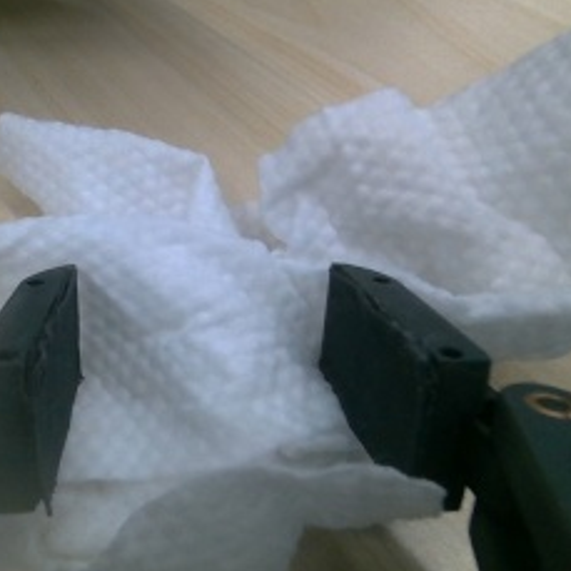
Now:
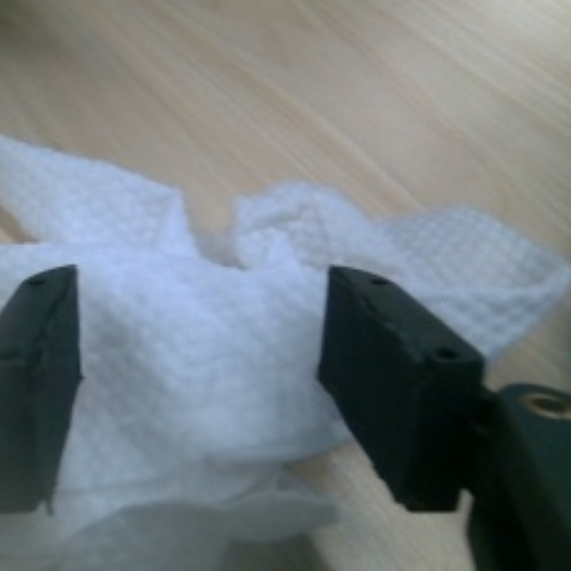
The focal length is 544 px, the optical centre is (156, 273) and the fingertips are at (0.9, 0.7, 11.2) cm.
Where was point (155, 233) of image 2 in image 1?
[185, 205]
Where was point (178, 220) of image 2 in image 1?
[208, 191]
